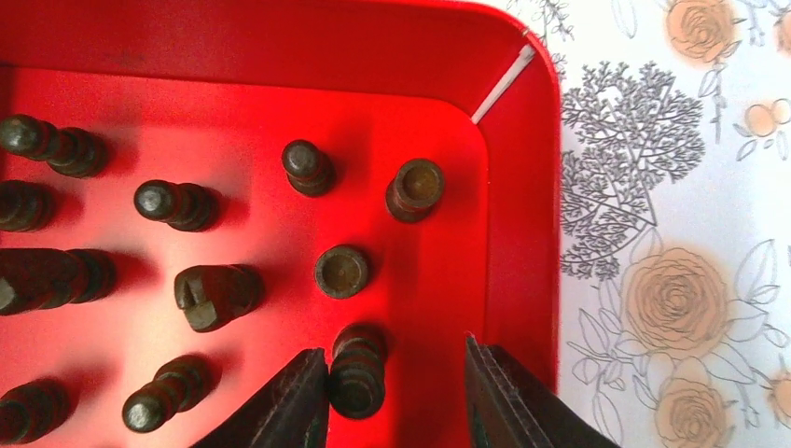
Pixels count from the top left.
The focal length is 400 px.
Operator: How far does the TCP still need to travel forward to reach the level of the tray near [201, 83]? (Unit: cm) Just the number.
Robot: 6.7
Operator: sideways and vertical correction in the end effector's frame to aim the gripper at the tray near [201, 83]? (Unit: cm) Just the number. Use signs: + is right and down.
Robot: [-6.9, -5.8]
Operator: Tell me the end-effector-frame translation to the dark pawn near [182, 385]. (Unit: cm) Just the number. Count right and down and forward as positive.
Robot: [-6.4, 1.8, 1.0]
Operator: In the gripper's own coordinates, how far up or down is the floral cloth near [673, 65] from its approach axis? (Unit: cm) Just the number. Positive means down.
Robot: -6.2
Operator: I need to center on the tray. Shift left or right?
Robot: left
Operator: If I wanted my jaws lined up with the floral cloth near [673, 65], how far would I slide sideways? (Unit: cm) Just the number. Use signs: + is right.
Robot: 10.0
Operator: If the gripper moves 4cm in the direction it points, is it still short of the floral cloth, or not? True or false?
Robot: True
